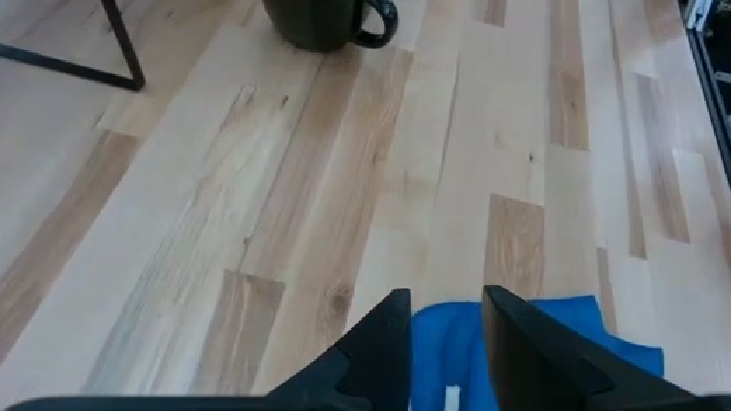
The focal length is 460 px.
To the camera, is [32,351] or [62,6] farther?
[62,6]

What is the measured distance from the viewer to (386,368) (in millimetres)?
66

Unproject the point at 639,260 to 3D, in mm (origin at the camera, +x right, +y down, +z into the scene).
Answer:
(220, 44, 345)

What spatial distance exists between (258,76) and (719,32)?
671 millimetres

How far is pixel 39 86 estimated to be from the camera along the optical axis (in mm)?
367

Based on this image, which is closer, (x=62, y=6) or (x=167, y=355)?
(x=167, y=355)

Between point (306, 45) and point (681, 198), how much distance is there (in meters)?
0.364

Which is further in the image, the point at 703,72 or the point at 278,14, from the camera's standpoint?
the point at 703,72

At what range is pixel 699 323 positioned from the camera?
319mm

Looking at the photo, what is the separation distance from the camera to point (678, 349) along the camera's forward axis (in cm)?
30.5

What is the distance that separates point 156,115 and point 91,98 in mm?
49

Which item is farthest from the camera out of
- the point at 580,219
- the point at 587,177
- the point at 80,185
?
the point at 587,177

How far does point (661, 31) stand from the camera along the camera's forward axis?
1.753 ft

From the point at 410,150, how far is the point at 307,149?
0.083 meters

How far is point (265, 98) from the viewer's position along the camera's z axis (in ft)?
1.277

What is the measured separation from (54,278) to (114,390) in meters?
0.082

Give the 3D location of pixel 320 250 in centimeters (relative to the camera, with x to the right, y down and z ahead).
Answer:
(-3.0, 3.1, 31.8)

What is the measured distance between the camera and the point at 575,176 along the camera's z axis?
1.264 feet

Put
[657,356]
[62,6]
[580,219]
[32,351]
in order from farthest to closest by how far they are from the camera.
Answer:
[62,6], [580,219], [657,356], [32,351]

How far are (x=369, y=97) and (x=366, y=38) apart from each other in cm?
5.8

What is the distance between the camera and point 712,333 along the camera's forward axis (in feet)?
1.034

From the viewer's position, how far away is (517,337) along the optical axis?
0.077 metres

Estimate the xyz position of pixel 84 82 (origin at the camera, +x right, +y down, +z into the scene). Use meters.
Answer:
(-0.217, -0.096, 0.375)
